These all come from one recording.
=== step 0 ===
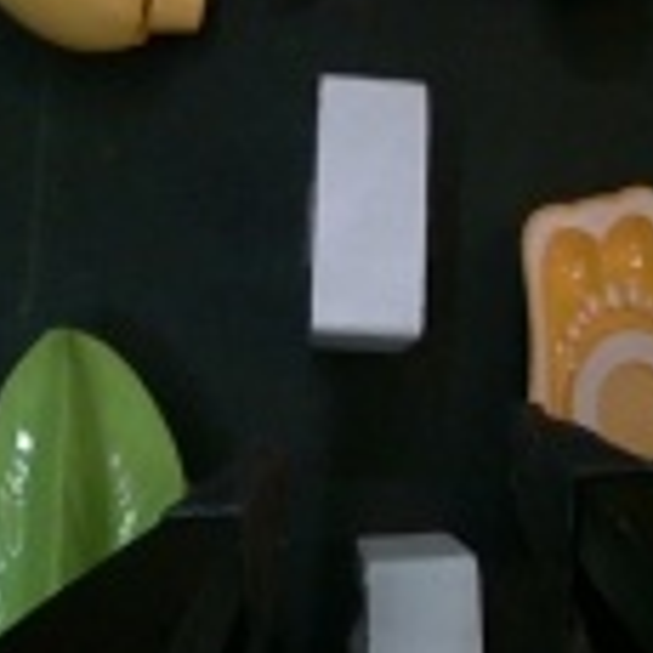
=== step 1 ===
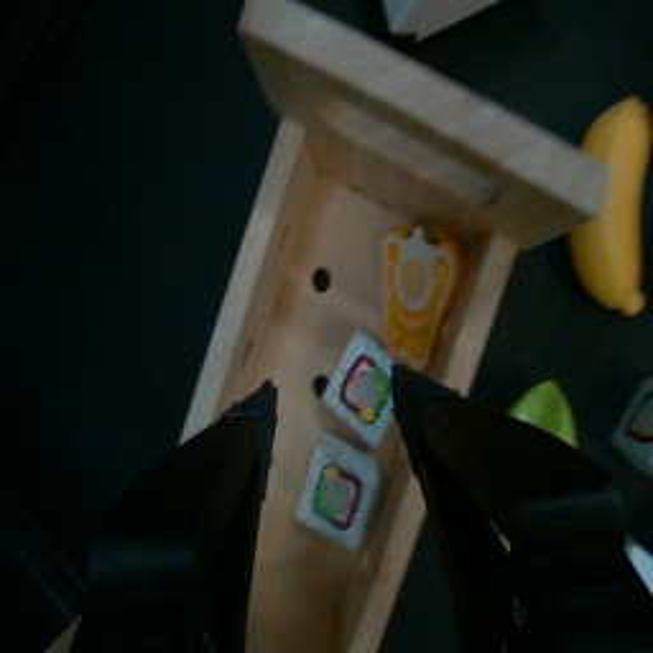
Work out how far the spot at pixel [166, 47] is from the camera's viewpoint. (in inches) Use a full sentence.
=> Along the camera's viewing axis, the spot at pixel [166, 47] is 10.5 inches out.
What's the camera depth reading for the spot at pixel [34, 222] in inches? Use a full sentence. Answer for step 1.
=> Relative to the camera, the spot at pixel [34, 222] sits at a depth of 10.9 inches.
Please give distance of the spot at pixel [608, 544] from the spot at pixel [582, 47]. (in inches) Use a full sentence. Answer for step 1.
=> distance from the spot at pixel [608, 544] to the spot at pixel [582, 47] is roughly 10.2 inches
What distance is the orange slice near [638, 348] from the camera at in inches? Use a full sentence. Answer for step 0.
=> The orange slice near [638, 348] has a depth from the camera of 6.9 inches.
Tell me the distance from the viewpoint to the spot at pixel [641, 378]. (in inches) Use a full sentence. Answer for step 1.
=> The z-distance from the camera to the spot at pixel [641, 378] is 9.5 inches.
